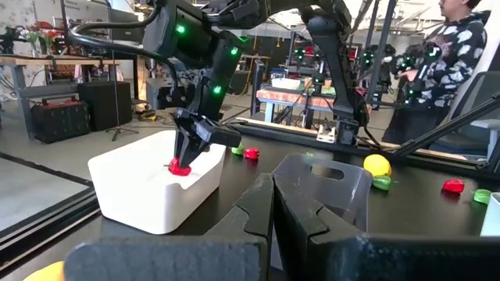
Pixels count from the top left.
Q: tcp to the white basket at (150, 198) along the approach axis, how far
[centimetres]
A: 17.6 centimetres
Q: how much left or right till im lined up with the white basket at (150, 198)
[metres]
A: left 0.137 metres
